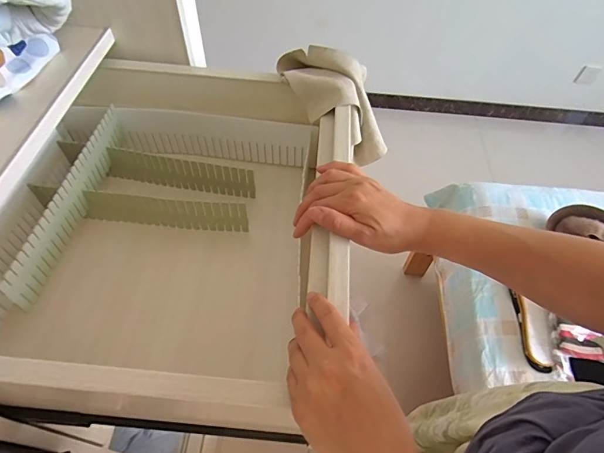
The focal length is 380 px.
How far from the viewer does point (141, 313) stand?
507mm

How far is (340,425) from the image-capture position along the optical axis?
264mm

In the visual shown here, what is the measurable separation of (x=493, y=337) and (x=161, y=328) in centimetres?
71.3

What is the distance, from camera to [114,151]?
584 millimetres

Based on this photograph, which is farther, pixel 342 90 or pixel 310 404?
pixel 342 90

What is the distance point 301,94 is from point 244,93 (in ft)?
0.297

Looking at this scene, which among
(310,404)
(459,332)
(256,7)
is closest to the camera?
(310,404)

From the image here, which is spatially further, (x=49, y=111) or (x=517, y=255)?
(x=49, y=111)

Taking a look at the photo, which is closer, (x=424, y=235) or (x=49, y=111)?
(x=424, y=235)

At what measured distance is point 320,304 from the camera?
0.329 meters

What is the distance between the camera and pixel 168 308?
1.677 ft

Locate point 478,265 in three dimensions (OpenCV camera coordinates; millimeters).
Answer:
(167, 37, 364)

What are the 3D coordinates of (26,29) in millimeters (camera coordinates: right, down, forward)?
(-303, -216, 422)

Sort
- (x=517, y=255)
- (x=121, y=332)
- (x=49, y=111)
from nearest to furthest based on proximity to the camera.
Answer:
(x=517, y=255)
(x=49, y=111)
(x=121, y=332)

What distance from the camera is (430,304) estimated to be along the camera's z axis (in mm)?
1615

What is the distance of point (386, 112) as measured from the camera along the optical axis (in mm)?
2020

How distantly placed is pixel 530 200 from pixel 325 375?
988 mm

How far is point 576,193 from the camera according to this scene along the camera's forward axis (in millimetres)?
1077

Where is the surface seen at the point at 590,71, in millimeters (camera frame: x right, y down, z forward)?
(1350, -724, 1801)

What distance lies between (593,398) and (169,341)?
0.474 metres

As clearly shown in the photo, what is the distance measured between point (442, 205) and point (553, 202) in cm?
28.2

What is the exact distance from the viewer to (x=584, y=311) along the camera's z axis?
321mm

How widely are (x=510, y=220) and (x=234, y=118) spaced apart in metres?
0.790
